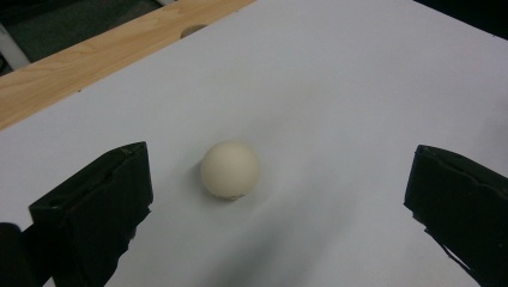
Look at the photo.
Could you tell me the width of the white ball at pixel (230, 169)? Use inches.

1.6

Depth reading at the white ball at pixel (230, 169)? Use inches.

6.5

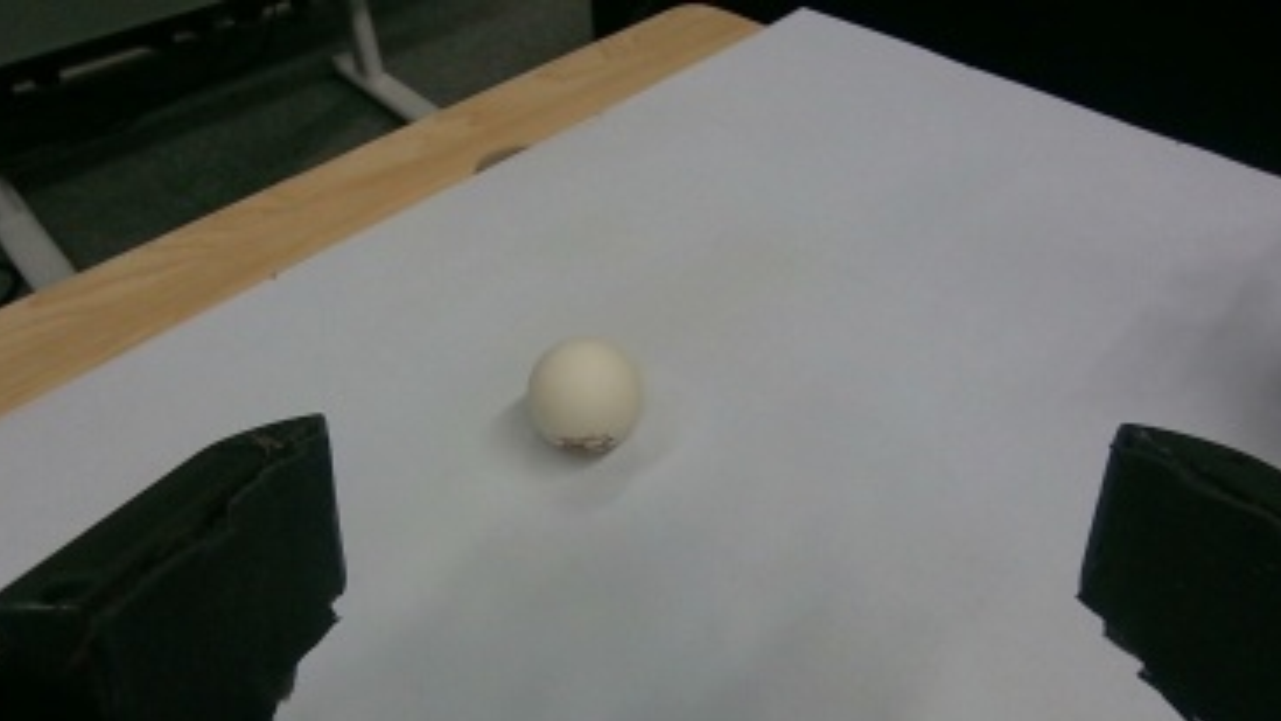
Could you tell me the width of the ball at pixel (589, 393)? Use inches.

1.5

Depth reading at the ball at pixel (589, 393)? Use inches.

9.9

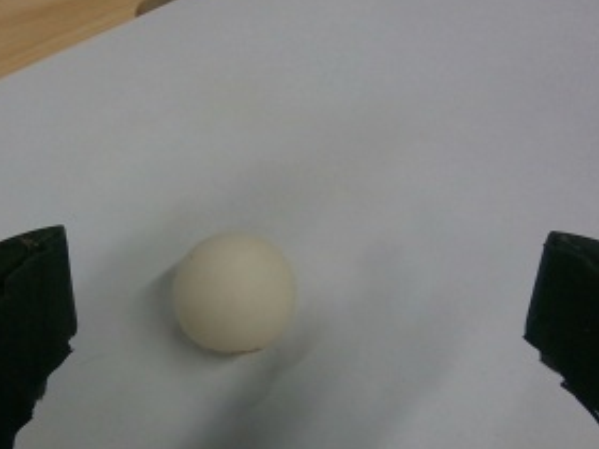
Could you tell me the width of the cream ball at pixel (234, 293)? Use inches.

1.6

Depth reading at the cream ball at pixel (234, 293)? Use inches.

5.4

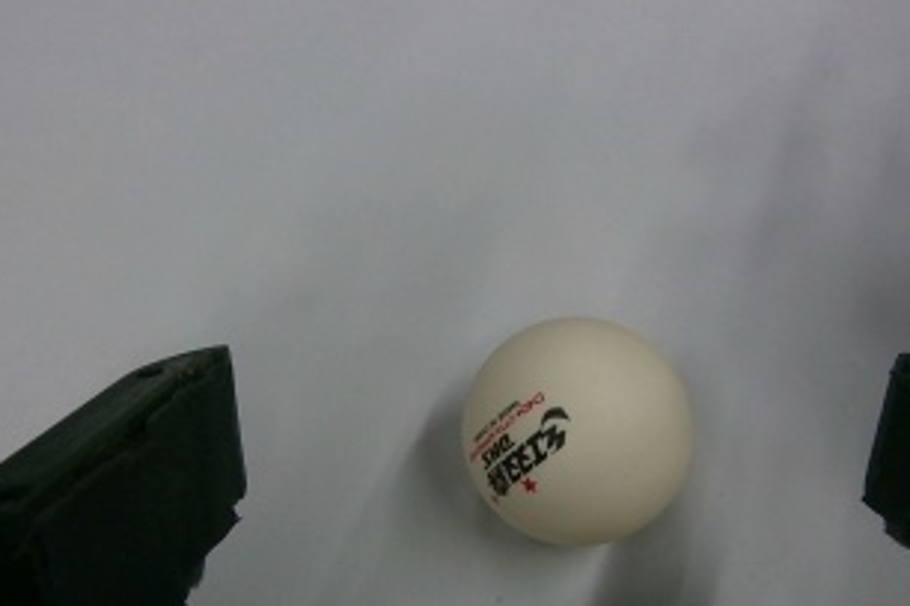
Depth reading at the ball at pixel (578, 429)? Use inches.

3.8

